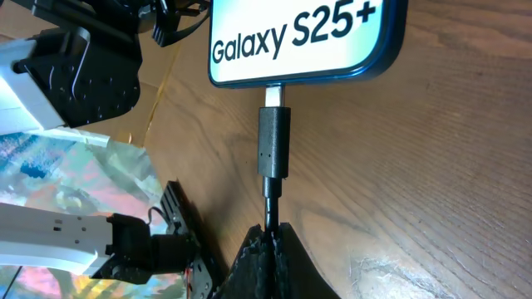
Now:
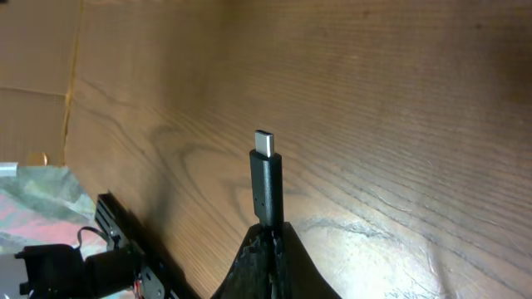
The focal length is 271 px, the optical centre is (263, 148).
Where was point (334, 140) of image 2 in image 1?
[417, 191]
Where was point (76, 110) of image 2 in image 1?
[165, 102]
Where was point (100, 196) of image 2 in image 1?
[169, 182]
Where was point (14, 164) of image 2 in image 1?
[107, 138]
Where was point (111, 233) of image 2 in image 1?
[173, 219]
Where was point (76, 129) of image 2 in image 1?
[161, 118]
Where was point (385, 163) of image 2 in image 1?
[471, 227]
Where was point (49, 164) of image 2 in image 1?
[131, 143]
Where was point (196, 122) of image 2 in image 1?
hidden
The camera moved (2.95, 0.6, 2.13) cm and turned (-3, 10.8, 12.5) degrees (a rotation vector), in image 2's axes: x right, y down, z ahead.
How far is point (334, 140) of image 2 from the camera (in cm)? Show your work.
Match in image 1: (417, 191)
Lens distortion: small
With the camera's turn undone = (417, 191) rotated by (3, -10.8, -12.5) degrees = (359, 148)
Shift in x = 359 - 334 = 25 px
Pixels from centre = 359 - 263 = 96 px
Depth = (focal length * move right - pixels from centre * move ahead) / shift = (271 * 2.95 - 96 * 2.13) / 25 = (799.45 - 204.48) / 25 = 594.97 / 25 = 23.8 cm
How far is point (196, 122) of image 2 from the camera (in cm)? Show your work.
Match in image 1: hidden, so can't triangulate
Depth ~ 36.2 cm
